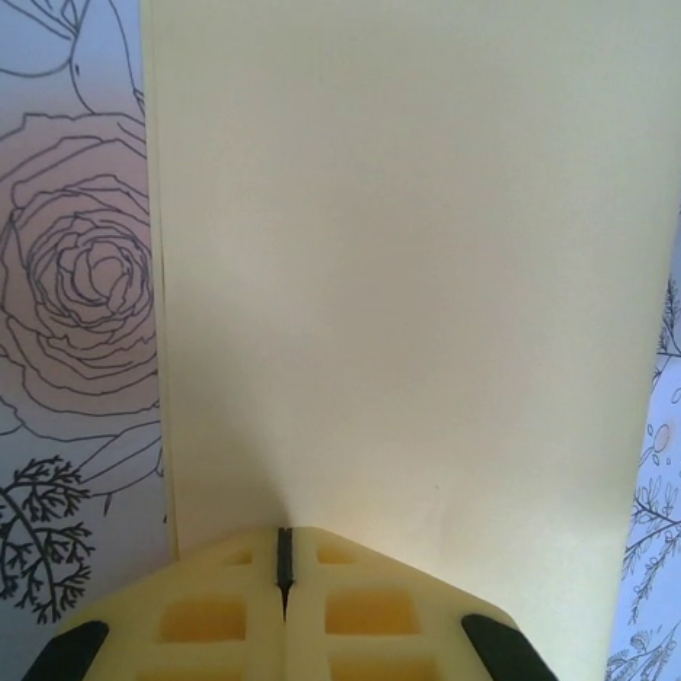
| end effector lateral offset to the paper @ (414, 199) | Right by 2.2cm |
| the paper @ (414, 199) ahead of fingertips along the gripper's pointing direction | 2.9cm |
